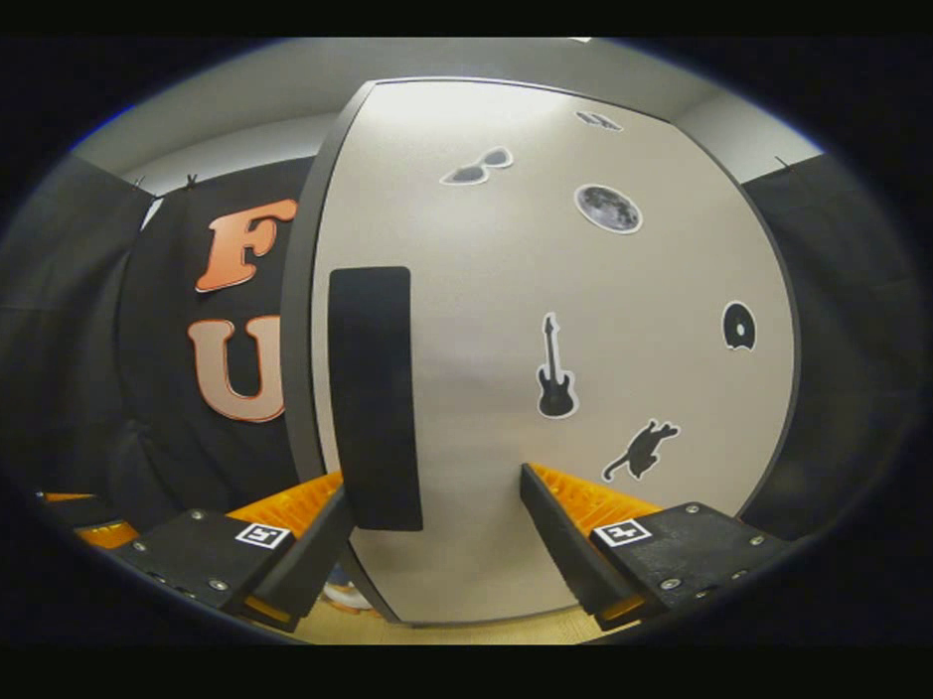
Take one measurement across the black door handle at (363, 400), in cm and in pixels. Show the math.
Real size ~ 3.3 cm
Opposite edges: (331, 402), (413, 398)
Size in the image = sqrt((413 - 331)**2 + (402 - 398)**2) = 82 px
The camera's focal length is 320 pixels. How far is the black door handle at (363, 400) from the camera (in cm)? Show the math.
Depth = focal length * real size / size in the image = 320 * 3.3 / 82 = 12.9 cm
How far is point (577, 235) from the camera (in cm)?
16.9
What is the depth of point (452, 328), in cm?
15.8
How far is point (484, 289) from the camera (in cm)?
16.2
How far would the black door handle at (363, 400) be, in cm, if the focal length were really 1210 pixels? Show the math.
Depth = focal length * real size / size in the image = 1210 * 3.3 / 82 = 48.7 cm
